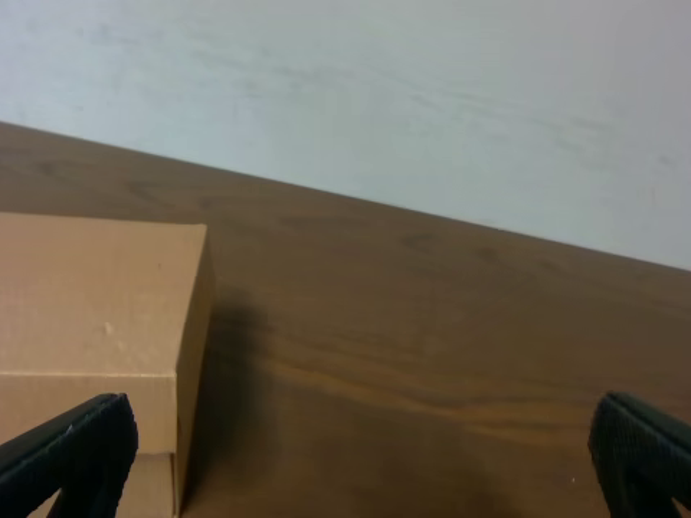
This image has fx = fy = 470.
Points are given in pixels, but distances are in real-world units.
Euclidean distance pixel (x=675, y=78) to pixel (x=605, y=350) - 12.7 in
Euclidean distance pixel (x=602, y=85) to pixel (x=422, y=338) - 14.5 in
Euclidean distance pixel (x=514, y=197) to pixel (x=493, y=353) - 10.8 in
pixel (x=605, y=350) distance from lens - 16.5 in
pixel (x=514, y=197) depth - 23.5 in
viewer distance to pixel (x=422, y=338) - 15.6 in
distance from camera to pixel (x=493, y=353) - 15.5 in
